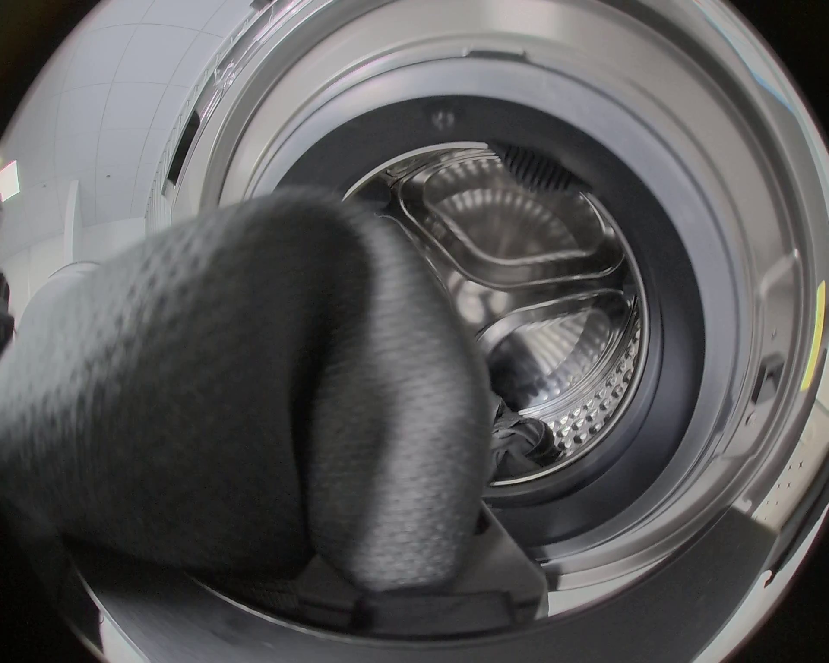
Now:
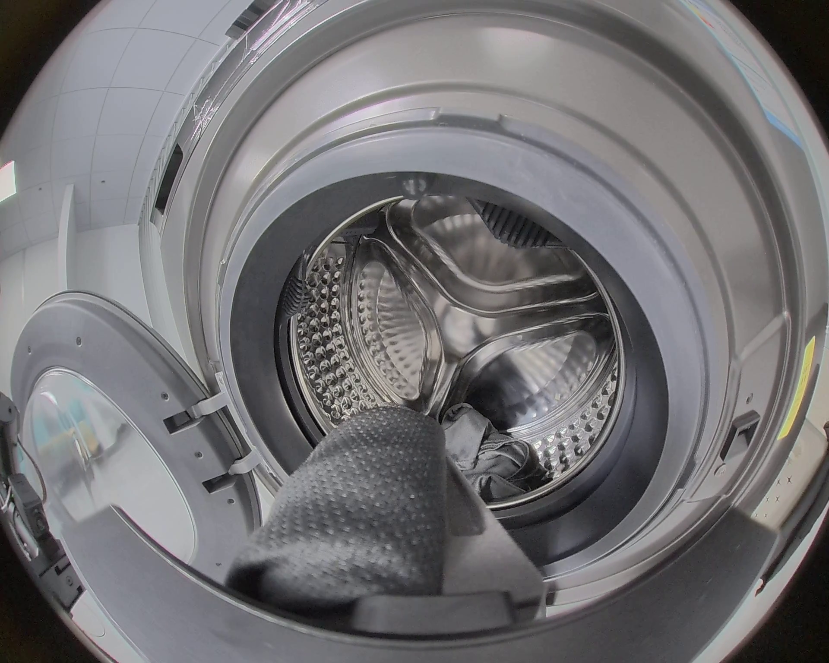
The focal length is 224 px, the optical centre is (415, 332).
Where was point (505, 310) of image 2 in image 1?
[518, 284]
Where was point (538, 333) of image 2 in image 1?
[551, 309]
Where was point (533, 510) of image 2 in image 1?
[553, 485]
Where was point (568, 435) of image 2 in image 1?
[581, 416]
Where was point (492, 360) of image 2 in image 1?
[503, 339]
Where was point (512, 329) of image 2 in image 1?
[525, 305]
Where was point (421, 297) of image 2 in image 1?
[434, 274]
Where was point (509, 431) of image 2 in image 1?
[521, 413]
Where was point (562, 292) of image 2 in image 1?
[575, 267]
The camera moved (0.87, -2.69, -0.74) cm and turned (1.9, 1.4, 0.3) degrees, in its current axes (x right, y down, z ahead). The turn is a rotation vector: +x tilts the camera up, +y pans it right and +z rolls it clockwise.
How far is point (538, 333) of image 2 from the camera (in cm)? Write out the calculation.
In image 1: (551, 309)
Lens distortion: too large to triangulate
Depth by eye ≈ 32.8 cm
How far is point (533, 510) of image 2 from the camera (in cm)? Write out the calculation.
In image 1: (553, 485)
Lens distortion: too large to triangulate
Depth by eye ≈ 15.5 cm
